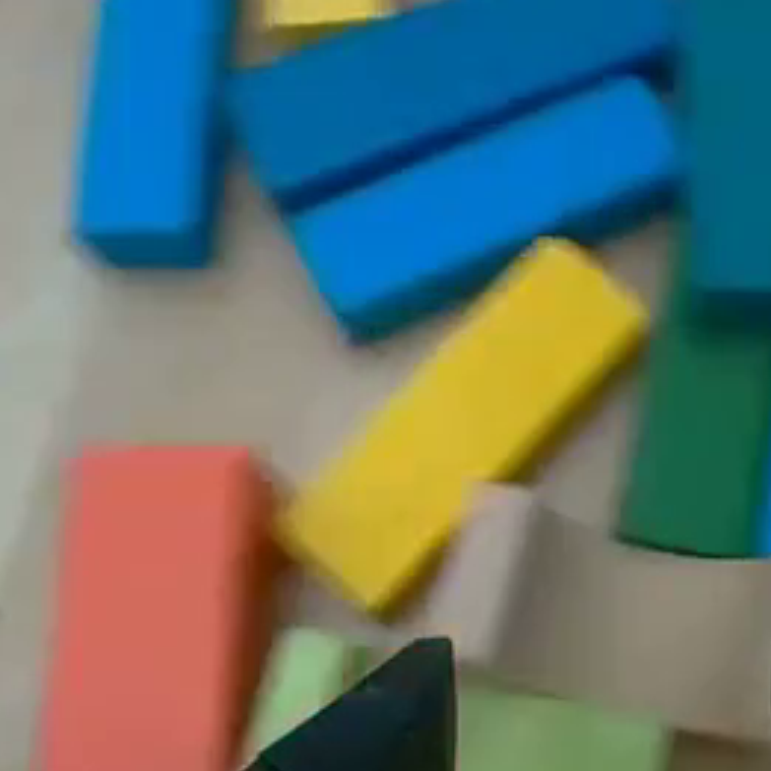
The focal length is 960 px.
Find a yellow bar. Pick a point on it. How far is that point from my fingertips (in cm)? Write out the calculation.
Where the fingertips would meet: pixel (604, 693), depth: about 11.0 cm
Yellow bar: pixel (550, 335), depth: about 17.5 cm
Forward = object depth - fingertip depth = 17.5 - 11.0 = 6.5 cm
Right of the fingertips: about -0.4 cm
Down from the fingertips: about -5.4 cm
Straight-line distance = sqrt(forward^2 + right^2 + down^2) = sqrt(6.5^2 + (-0.4)^2 + (-5.4)^2) = 8.5 cm
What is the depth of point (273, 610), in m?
0.17
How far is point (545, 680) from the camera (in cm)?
16.0
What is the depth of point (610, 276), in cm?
19.3
